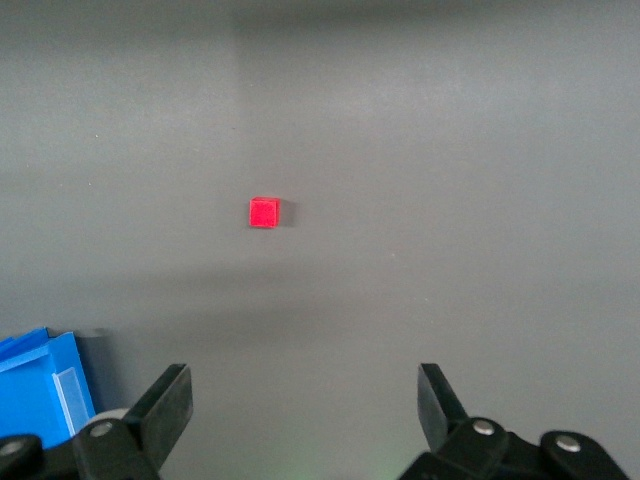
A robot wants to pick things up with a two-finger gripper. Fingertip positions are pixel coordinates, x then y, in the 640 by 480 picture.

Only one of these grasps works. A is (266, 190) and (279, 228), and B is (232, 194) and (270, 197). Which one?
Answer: A

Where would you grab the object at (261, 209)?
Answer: [[247, 209], [285, 212]]

